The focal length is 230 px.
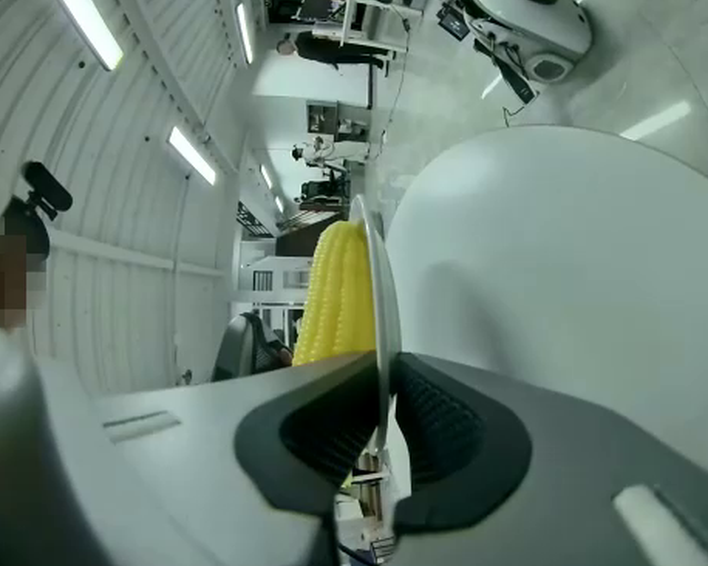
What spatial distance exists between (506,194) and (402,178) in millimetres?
2250

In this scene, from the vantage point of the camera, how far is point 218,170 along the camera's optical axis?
364.0cm

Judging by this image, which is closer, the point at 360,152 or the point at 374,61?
the point at 374,61

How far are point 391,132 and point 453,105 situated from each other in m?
1.49

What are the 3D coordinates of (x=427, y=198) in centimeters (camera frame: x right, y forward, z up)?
(6.1, 18.1, 7.0)

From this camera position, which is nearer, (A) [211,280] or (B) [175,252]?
(B) [175,252]

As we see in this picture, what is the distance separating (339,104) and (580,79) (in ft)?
13.51

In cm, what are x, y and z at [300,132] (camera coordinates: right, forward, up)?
(-118.9, 419.1, 301.6)

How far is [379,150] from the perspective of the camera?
2.93 meters

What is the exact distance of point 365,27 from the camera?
3.15 meters

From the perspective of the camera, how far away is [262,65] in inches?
127.48

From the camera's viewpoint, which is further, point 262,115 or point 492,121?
point 262,115

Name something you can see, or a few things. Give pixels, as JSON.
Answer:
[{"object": "table", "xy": [620, 297]}, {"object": "plate", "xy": [376, 297]}]

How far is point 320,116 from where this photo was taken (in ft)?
12.12

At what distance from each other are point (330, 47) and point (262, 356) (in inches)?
138.90

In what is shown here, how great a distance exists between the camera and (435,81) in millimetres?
1242

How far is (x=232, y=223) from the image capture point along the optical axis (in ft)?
13.53

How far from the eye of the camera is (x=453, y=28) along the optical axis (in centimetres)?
47.3
